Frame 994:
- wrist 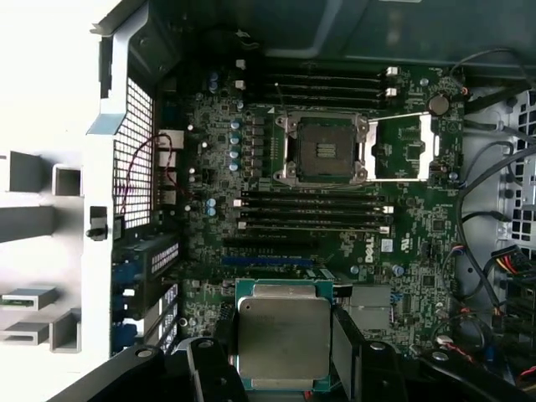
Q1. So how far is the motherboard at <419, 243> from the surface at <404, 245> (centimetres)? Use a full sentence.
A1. The actual distance between the motherboard at <419, 243> and the surface at <404, 245> is close to 1.5 cm.

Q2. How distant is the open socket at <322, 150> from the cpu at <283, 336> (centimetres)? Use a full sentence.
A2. The real-world distance between the cpu at <283, 336> and the open socket at <322, 150> is approximately 22.4 cm.

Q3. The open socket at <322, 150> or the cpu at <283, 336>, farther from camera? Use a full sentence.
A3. Comparing how far the open socket at <322, 150> and the cpu at <283, 336> are from the camera, the farther is the open socket.

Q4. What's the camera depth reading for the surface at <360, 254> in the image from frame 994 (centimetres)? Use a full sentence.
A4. The distance between the camera and the surface at <360, 254> in the image from frame 994 comes out to 34.3 cm.

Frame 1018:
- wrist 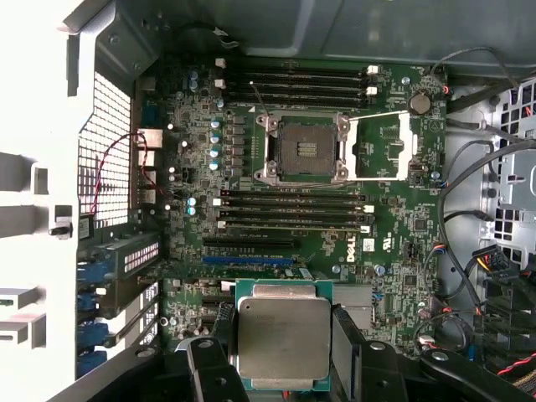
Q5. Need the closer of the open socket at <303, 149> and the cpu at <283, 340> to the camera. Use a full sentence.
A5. For the open socket at <303, 149> versus the cpu at <283, 340>, closer to the camera is the cpu.

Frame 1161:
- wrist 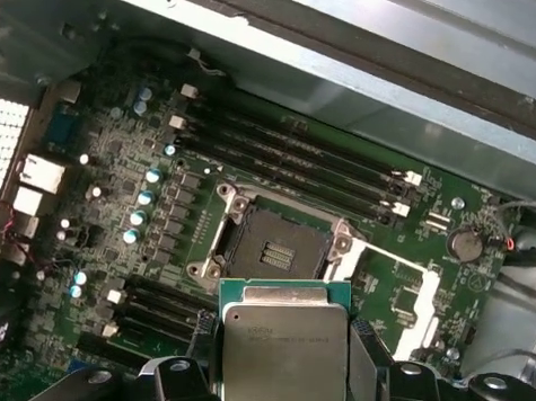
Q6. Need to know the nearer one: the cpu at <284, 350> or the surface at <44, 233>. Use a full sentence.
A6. Measured from the camera, the closer of the cpu at <284, 350> and the surface at <44, 233> is the cpu at <284, 350>.

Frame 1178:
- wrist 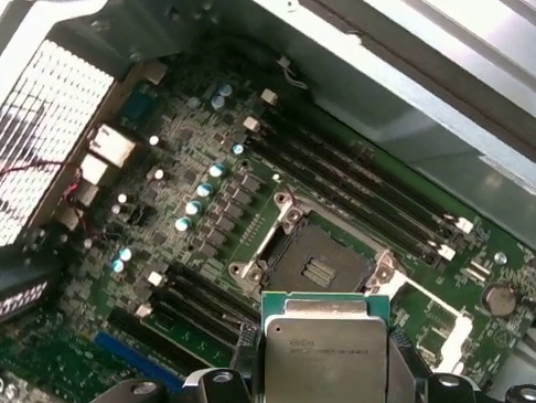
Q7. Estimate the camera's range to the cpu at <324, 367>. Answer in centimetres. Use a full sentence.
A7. The depth of the cpu at <324, 367> is 14.8 cm.

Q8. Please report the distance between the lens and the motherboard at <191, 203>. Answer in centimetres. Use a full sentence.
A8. The camera sees the motherboard at <191, 203> at a depth of 28.7 cm.

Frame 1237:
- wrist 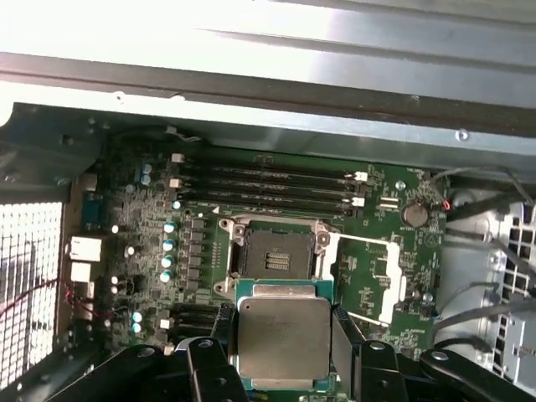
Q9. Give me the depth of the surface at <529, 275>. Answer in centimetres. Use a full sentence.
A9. Relative to the camera, the surface at <529, 275> sits at a depth of 26.5 cm.

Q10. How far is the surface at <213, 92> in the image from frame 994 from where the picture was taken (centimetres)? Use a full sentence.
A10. The camera sees the surface at <213, 92> in the image from frame 994 at a depth of 33.3 cm.

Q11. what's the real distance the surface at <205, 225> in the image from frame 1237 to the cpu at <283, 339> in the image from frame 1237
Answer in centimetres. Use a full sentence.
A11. From the surface at <205, 225> in the image from frame 1237 to the cpu at <283, 339> in the image from frame 1237 it is 15.1 cm.

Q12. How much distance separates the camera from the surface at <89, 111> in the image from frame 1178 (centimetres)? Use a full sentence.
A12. The photo places the surface at <89, 111> in the image from frame 1178 at a depth of 25.0 cm.

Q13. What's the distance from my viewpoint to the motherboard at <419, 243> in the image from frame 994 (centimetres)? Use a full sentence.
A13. The depth of the motherboard at <419, 243> in the image from frame 994 is 34.4 cm.

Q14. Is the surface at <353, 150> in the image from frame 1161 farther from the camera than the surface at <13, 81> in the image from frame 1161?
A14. yes

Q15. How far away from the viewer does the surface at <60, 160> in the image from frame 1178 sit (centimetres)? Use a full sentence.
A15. From where the picture was taken, the surface at <60, 160> in the image from frame 1178 is about 25.4 cm away.

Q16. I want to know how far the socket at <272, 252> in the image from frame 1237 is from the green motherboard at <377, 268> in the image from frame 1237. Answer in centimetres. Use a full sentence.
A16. distance from the socket at <272, 252> in the image from frame 1237 to the green motherboard at <377, 268> in the image from frame 1237 is roughly 9.2 cm

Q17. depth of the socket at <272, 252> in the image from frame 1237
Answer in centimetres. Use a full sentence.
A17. The distance from the camera to the socket at <272, 252> in the image from frame 1237 is 28.3 cm.

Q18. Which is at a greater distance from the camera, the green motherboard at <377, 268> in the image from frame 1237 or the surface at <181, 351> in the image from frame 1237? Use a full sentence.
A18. In terms of distance to the camera, between the green motherboard at <377, 268> in the image from frame 1237 and the surface at <181, 351> in the image from frame 1237 the larger belongs to the green motherboard at <377, 268> in the image from frame 1237.

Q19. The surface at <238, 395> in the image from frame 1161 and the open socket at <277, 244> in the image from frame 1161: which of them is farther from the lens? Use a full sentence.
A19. Depth comparison of the surface at <238, 395> in the image from frame 1161 and the open socket at <277, 244> in the image from frame 1161: the farther is the open socket at <277, 244> in the image from frame 1161.

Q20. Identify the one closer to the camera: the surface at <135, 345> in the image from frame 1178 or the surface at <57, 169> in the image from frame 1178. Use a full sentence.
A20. Between the surface at <135, 345> in the image from frame 1178 and the surface at <57, 169> in the image from frame 1178, the one that comes first in depth is the surface at <57, 169> in the image from frame 1178.

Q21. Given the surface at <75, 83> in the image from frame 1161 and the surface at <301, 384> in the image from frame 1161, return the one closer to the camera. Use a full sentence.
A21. Between the surface at <75, 83> in the image from frame 1161 and the surface at <301, 384> in the image from frame 1161, the one more in the foreground is the surface at <301, 384> in the image from frame 1161.

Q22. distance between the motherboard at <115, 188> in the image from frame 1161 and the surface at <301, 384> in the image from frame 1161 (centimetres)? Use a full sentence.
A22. Going straight from the motherboard at <115, 188> in the image from frame 1161 to the surface at <301, 384> in the image from frame 1161 covers 18.8 cm.

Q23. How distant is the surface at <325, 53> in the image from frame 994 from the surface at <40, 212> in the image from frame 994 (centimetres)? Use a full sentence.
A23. From the surface at <40, 212> in the image from frame 994 to the surface at <325, 53> in the image from frame 994 it is 32.5 cm.

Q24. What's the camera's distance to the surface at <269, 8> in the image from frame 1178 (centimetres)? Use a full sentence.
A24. The surface at <269, 8> in the image from frame 1178 is at a depth of 13.8 cm.

